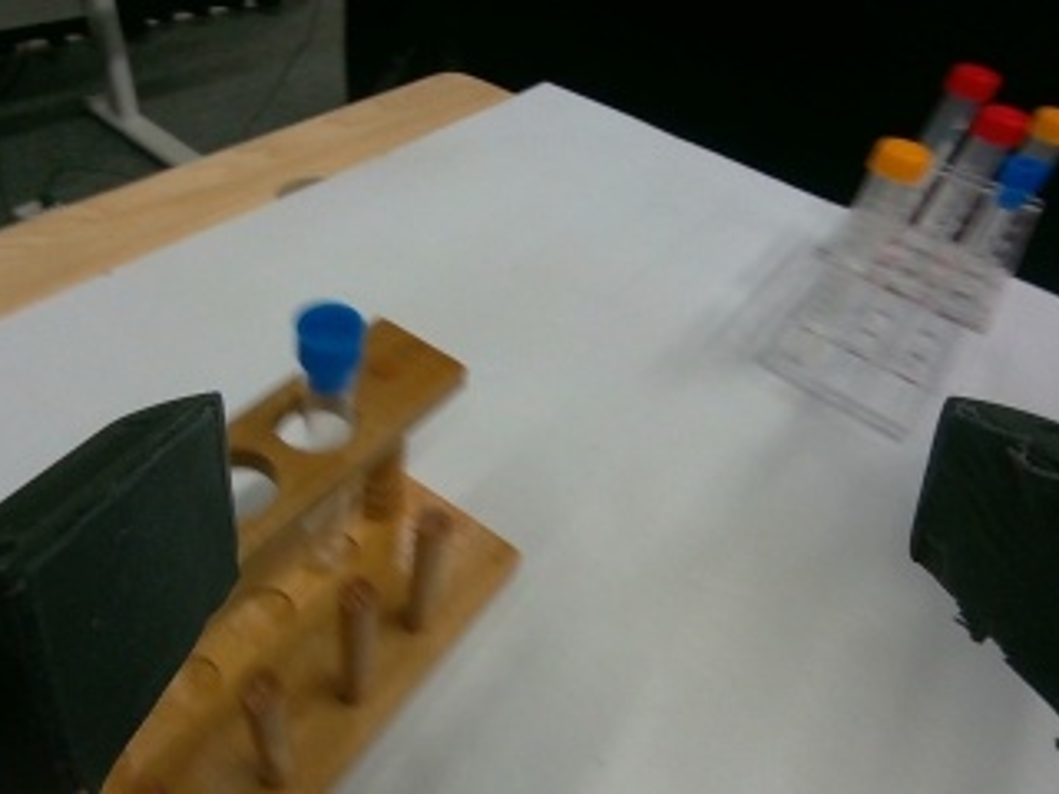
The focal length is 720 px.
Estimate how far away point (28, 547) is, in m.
0.056
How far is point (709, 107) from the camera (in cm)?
107.0
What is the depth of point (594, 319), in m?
0.387
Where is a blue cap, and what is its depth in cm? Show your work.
Location: (329, 322)
Endpoints: (330, 302), (330, 392)
Apparent span = 392 − 302 = 90 px
Physical span ≈ 2.2 cm
Depth = focal length × physical span / apparent span = 720 × 2.2 / 90 = 17.6 cm
